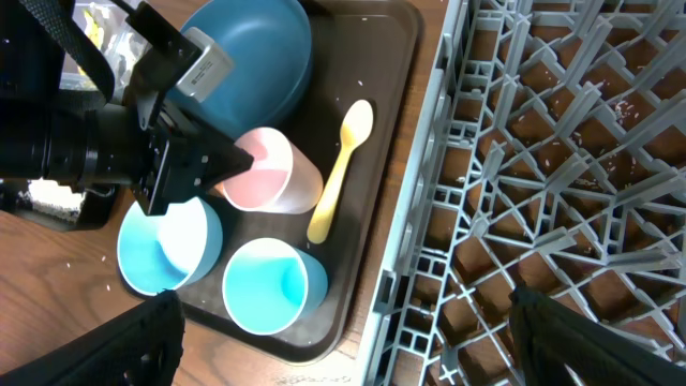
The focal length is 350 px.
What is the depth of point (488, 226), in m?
0.302
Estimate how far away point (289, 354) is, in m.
0.344
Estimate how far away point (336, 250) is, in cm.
35.7
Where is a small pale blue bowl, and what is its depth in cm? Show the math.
Pixel: (169, 242)
Opposite edges: (117, 251), (220, 242)
Apparent size = √((220 - 117)² + (251 - 242)²) = 103 px
True size ≈ 11.7 cm
Distance from the camera = focal length × true size / apparent size = 350 × 11.7 / 103 = 39.8 cm
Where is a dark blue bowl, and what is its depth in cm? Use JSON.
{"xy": [258, 28], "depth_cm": 45.3}
